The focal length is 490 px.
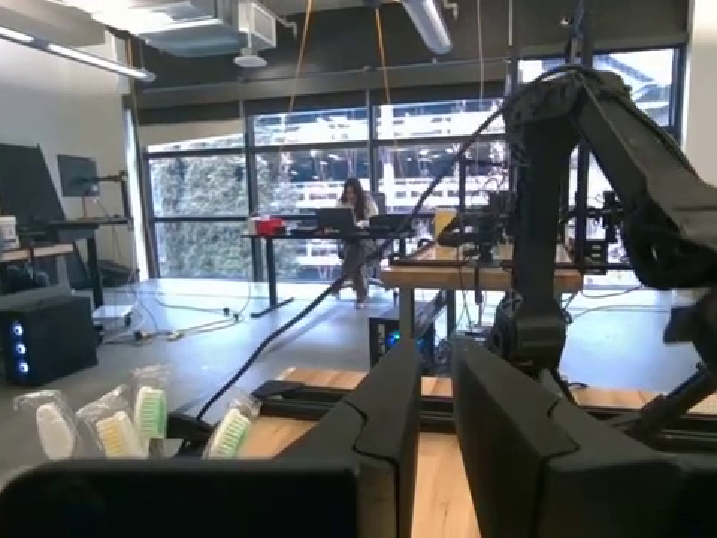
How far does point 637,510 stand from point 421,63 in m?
4.655

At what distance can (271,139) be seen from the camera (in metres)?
4.959

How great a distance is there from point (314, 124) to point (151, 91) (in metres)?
1.853

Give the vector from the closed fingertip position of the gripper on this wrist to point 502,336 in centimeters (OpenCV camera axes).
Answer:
(15.6, 6.2, 46.4)

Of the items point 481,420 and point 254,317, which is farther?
point 254,317

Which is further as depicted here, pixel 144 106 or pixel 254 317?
pixel 144 106

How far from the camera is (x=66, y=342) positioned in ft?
10.878

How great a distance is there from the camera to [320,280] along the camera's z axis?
4.808 m

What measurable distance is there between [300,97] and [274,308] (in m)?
2.064

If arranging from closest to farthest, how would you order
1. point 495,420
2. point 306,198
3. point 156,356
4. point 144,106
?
point 495,420 < point 156,356 < point 306,198 < point 144,106

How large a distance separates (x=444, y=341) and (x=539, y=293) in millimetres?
2253

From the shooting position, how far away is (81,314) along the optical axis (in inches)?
134.34

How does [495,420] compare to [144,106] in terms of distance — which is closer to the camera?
[495,420]

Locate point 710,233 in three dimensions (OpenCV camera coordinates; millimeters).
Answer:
(224, -22, 290)

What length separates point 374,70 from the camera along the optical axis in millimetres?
4443

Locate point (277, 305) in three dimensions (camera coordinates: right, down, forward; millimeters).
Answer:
(-754, 344, 4602)

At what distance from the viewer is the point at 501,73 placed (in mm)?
4012

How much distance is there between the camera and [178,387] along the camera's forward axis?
299.1 cm

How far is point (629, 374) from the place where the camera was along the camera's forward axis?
8.777ft

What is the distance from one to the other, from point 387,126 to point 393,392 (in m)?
4.698

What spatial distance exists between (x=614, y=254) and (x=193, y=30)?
3.894 metres

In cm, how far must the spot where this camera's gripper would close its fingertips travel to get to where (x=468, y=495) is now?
43.8

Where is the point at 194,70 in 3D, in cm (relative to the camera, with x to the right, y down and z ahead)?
(-165.0, -200.7, 503.0)

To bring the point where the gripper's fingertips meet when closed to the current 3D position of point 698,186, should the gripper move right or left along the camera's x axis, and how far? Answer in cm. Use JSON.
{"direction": "right", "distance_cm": 22.9}

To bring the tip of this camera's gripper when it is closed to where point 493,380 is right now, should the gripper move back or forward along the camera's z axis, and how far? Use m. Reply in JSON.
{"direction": "back", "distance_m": 0.027}

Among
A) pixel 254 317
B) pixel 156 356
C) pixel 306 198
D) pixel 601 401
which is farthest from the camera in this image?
pixel 306 198

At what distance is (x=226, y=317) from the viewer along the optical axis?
14.403ft
